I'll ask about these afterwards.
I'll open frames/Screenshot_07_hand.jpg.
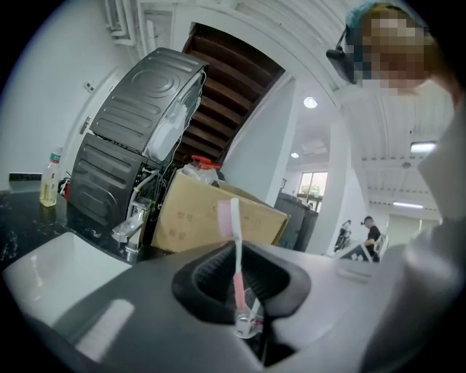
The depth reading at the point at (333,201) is 98.6 centimetres.
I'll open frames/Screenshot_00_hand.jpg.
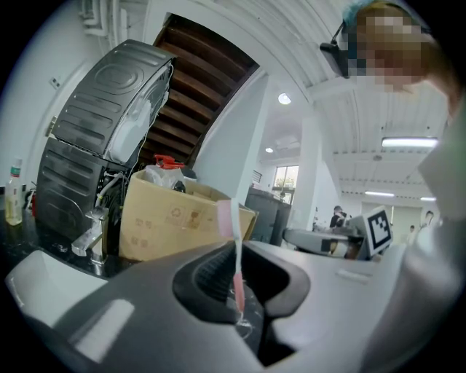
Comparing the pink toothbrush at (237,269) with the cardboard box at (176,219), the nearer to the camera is the pink toothbrush.
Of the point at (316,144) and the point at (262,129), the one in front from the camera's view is the point at (262,129).
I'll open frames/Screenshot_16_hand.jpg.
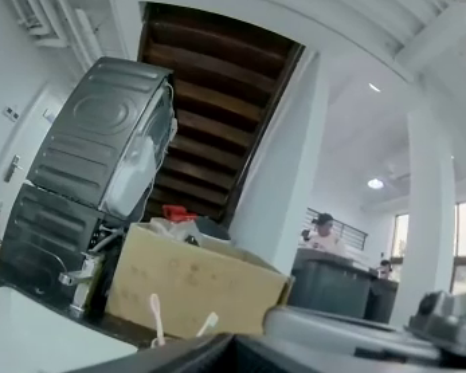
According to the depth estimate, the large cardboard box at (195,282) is 53.1 centimetres from the camera.
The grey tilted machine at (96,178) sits 84.8 centimetres from the camera.
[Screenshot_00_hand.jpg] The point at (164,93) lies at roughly 72.5 centimetres from the camera.
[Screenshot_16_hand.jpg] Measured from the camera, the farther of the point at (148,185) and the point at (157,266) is the point at (148,185).
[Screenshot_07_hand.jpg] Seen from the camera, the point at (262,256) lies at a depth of 7.4 centimetres.
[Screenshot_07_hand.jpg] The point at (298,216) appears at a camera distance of 108.3 centimetres.
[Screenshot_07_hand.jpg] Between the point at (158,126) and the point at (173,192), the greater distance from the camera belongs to the point at (158,126).
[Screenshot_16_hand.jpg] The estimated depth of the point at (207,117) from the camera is 206.2 centimetres.
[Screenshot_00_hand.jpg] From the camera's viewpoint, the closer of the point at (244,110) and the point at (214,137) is the point at (244,110).
